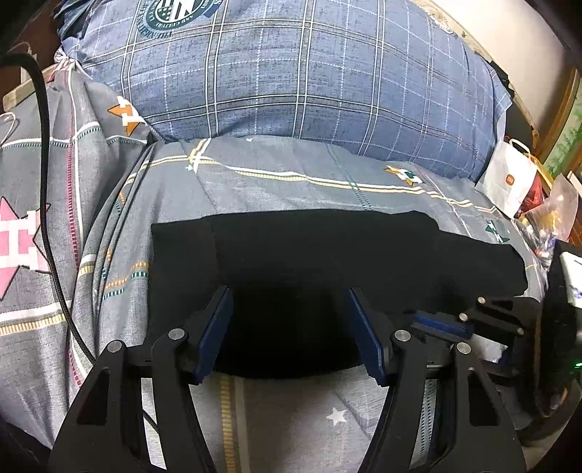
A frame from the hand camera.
- Check which of point <366, 255> and point <144, 104> is farther from the camera.
= point <144, 104>
- Estimate the distance that separates the big blue plaid pillow near <291, 73> and the grey patterned bedsheet near <273, 182>. Measure in millimeters. Number only.
= 221
- How much distance separates the camera from the grey patterned bedsheet near <273, 182> in millimeters? Number only.
= 274
